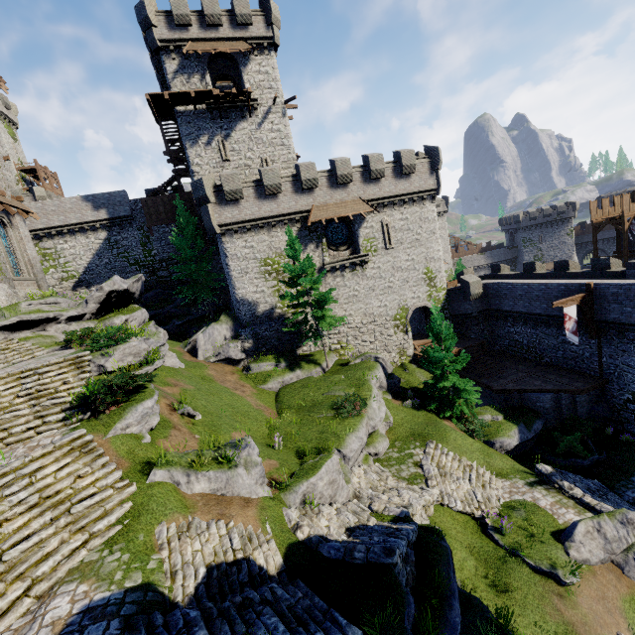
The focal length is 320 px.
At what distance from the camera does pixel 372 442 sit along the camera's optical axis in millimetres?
18109

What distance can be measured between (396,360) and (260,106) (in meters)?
26.5

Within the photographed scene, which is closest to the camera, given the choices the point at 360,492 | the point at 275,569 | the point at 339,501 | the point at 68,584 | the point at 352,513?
the point at 68,584

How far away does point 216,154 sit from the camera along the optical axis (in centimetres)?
2862

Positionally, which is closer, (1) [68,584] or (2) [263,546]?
(1) [68,584]

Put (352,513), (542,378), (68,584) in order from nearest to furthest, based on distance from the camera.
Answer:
(68,584), (352,513), (542,378)

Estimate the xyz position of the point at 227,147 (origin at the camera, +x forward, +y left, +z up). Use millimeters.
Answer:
(28750, 8131, 15408)

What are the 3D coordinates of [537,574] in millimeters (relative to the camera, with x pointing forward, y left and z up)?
(12102, -8377, -9814)

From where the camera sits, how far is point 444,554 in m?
10.3

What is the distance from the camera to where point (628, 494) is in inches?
677

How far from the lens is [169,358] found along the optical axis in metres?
19.7

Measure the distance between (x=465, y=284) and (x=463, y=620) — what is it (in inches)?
989

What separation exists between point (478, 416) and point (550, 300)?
11076 millimetres

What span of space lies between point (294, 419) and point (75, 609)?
39.2 feet

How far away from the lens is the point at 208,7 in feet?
86.4

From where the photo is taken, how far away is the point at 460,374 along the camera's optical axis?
28.0 meters

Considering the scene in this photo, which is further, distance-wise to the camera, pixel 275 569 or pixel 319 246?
pixel 319 246

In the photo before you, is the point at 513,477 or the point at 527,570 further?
the point at 513,477

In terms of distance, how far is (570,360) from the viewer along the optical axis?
24.7 metres

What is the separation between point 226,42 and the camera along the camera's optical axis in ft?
90.2

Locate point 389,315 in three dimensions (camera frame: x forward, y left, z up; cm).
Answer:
(2922, -662, 23)

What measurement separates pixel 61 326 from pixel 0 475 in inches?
587

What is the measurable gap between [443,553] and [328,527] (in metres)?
3.84
